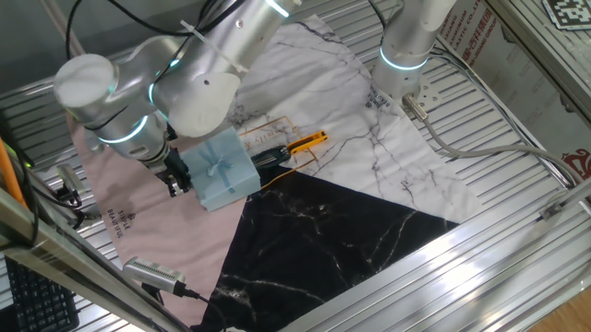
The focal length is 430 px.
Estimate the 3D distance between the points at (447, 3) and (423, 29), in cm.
7.4
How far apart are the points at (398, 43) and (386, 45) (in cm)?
4.5
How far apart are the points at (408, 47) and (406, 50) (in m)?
0.01
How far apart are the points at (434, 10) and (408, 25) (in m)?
0.08
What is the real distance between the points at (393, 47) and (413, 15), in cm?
11.1
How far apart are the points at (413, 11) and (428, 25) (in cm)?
5.0
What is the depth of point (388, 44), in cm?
105.3
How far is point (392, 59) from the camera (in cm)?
107.0
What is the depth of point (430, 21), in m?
0.94
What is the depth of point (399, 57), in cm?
105.3
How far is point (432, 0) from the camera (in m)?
0.88
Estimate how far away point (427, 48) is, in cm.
103.2
